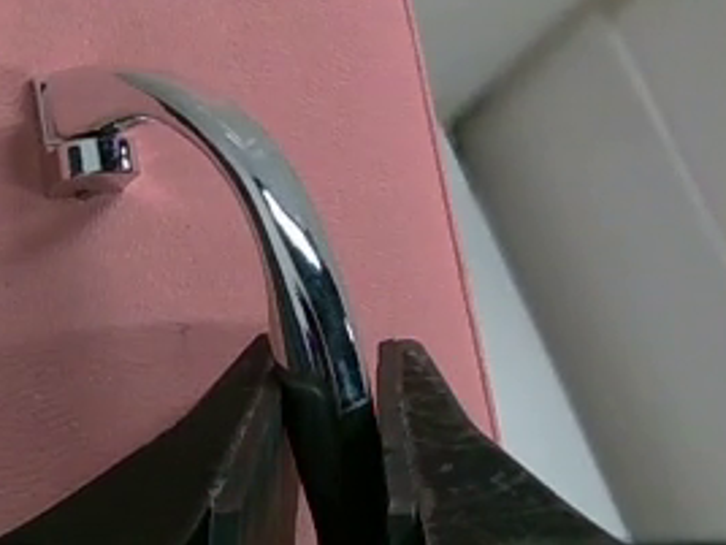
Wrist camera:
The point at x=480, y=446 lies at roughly 0.100 m from the camera.
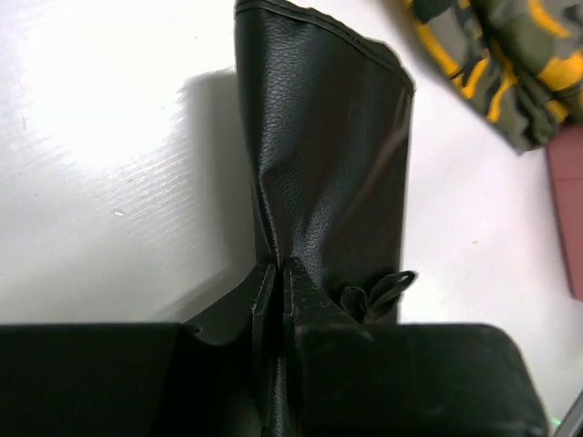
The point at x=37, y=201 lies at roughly 0.141 m from the camera.
